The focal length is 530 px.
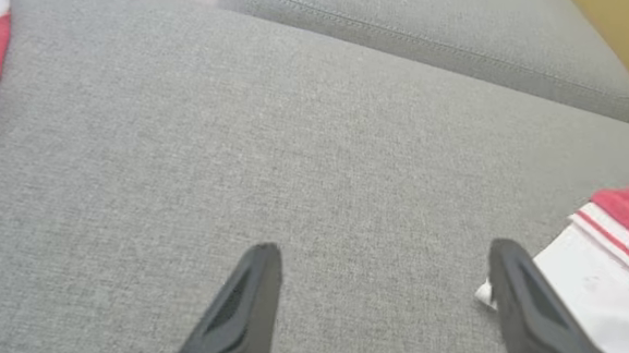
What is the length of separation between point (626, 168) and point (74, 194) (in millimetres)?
348

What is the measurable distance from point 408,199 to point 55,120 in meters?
0.174

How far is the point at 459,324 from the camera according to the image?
0.217m

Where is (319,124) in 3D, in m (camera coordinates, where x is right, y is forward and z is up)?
(0.004, 0.313, 0.030)

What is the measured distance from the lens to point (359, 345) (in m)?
0.201

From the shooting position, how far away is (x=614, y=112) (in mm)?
650

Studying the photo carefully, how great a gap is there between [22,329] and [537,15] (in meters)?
0.709

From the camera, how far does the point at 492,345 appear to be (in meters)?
0.212

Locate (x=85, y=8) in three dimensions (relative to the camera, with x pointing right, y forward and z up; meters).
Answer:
(-0.150, 0.380, 0.111)

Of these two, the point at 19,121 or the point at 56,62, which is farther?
the point at 56,62

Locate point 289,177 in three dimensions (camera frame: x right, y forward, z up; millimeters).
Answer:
(-12, 269, -1)

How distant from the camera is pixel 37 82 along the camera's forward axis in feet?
0.960

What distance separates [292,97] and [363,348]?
176mm

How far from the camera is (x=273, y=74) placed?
13.88 inches

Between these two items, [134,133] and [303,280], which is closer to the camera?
[303,280]

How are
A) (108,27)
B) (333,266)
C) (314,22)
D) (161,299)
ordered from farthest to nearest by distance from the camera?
(314,22) > (108,27) > (333,266) > (161,299)

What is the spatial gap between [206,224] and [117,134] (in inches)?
2.83

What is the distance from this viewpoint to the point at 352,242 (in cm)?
24.2

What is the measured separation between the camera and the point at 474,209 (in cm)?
27.8

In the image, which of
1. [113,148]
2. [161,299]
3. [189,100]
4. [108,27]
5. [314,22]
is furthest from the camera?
[314,22]

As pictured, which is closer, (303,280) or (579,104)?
(303,280)

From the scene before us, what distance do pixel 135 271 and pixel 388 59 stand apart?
294mm

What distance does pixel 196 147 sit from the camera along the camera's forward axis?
10.75 inches
